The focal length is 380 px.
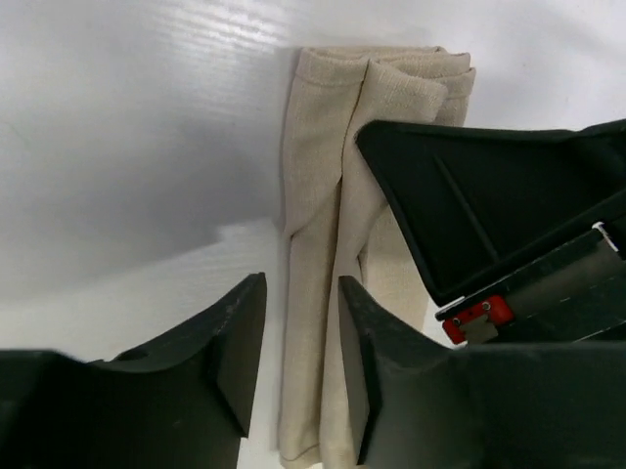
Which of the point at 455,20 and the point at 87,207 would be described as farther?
the point at 455,20

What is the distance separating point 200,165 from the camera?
145 millimetres

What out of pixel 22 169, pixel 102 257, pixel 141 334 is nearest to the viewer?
pixel 22 169

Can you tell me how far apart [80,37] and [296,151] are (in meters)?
0.08

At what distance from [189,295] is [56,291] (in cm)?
4.9

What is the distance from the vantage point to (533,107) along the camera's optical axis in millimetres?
238

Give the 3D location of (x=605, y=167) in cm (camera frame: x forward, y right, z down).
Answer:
(10.2, 7.8, -2.0)

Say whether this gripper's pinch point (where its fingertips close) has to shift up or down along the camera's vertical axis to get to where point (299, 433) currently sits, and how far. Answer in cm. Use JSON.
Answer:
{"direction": "down", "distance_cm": 10.6}

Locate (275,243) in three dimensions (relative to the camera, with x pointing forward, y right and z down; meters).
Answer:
(0.179, -0.019, 0.002)

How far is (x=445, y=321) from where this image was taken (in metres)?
0.11

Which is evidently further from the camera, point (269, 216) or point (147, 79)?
point (269, 216)

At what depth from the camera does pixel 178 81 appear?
0.13m

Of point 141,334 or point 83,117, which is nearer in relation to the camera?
point 83,117

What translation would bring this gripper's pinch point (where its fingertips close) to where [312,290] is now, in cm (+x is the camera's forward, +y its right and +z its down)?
(4.3, 0.4, 0.9)

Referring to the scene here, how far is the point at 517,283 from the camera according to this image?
10.5cm

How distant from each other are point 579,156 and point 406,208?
5.5 centimetres

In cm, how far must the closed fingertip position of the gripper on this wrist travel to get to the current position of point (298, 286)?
4.1

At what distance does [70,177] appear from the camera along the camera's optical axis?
0.409 ft

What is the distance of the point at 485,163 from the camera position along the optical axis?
0.13 m

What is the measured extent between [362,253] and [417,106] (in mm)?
69

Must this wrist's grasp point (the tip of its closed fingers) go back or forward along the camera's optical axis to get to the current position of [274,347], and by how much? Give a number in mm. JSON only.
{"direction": "back", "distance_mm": 47}

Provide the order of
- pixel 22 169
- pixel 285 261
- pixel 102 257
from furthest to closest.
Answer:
pixel 285 261
pixel 102 257
pixel 22 169

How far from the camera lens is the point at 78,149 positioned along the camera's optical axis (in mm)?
122

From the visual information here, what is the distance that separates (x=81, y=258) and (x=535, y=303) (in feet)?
0.49

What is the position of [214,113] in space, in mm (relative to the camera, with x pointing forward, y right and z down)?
(139, -37, -46)

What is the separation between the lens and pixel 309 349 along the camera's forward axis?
21.1 centimetres

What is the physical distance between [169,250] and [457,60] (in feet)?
0.48
